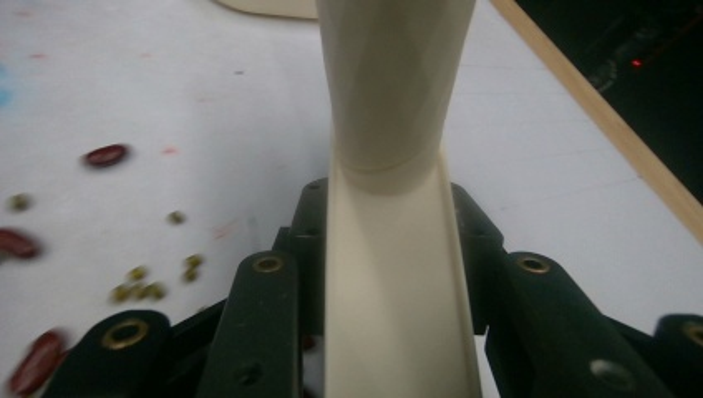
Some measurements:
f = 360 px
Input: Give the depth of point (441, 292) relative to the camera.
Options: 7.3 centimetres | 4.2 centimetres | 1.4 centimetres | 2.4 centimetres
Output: 7.3 centimetres
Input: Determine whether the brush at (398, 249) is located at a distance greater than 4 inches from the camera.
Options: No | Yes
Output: No
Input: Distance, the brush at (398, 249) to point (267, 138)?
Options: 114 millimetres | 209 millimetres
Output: 114 millimetres
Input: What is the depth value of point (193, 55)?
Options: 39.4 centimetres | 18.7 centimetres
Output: 18.7 centimetres
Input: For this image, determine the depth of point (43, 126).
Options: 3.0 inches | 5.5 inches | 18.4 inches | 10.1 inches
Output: 5.5 inches
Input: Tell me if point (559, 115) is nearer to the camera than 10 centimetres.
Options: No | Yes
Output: No
